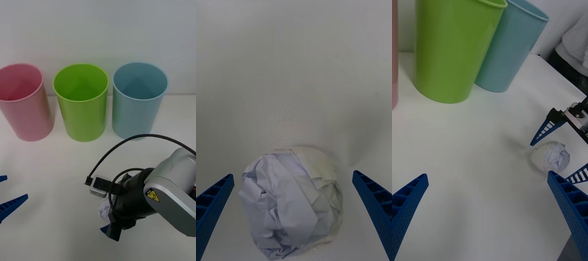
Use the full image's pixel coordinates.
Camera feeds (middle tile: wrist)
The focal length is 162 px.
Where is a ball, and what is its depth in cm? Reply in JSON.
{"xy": [292, 175], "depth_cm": 8.9}
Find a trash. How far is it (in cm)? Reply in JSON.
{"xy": [294, 202], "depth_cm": 8.0}
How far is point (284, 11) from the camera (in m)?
0.16
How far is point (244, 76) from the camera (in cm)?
16.5
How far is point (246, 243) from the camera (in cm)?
15.9
